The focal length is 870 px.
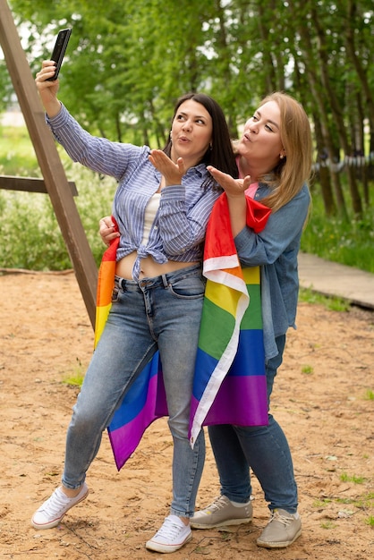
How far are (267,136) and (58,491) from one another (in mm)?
1589

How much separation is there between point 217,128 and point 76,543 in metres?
1.69

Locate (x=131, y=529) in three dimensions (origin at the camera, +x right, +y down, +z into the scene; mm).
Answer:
(-232, 1033, 3619)

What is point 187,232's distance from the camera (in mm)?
3062

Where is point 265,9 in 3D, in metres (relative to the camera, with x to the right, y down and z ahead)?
(1.28, -4.41, 14.23)

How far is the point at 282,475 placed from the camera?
3.45 m

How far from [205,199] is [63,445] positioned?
6.42 ft

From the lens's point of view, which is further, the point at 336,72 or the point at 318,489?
the point at 336,72

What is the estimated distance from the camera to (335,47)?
14438 mm

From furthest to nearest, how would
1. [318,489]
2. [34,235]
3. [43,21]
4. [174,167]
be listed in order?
1. [43,21]
2. [34,235]
3. [318,489]
4. [174,167]

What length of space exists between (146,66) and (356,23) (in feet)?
18.7

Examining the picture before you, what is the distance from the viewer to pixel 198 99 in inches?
127

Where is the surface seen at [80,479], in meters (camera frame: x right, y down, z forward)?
(-0.41, 0.77, 3.36)

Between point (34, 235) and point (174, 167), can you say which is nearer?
point (174, 167)

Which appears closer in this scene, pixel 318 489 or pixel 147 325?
pixel 147 325

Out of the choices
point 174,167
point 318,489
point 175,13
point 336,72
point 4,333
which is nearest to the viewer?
point 174,167

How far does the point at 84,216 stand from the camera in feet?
35.0

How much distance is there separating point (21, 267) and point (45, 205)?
37.5 inches

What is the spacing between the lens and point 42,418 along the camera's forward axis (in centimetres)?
503

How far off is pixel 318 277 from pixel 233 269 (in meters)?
7.01

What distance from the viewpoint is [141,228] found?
3199 millimetres

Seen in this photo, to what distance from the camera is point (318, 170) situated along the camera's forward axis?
16.4m

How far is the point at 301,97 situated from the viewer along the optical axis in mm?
15484
